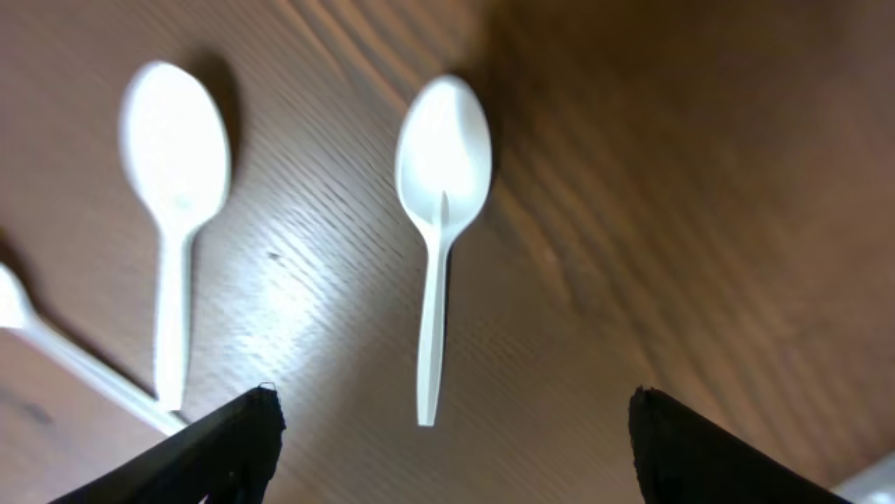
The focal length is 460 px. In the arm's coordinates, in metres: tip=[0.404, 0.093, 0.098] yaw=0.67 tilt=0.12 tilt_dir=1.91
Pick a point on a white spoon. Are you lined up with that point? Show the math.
White spoon: pixel (20, 319)
Where the gripper would land: (440, 246)
Offset right in the picture ~ -0.192 m
Offset up in the picture ~ -0.036 m
Picture right, in the arm's axes = (cos(yaw), sin(yaw)) = (cos(0.67), sin(0.67)) = (0.784, 0.621)
Picture up, in the arm's axes = (-sin(yaw), cos(yaw)) = (-0.621, 0.784)
Move = offset right * picture right + offset up * picture up = -0.192 * (0.784, 0.621) + (-0.036) * (-0.621, 0.784) = (-0.128, -0.147) m
New position = tip + move = (0.404, 0.093) + (-0.128, -0.147) = (0.276, -0.054) m
Length of the move = sqrt((-0.128)**2 + (-0.147)**2) = 0.195 m
Lined up (within 0.02 m)? 0.195 >= 0.02, so no
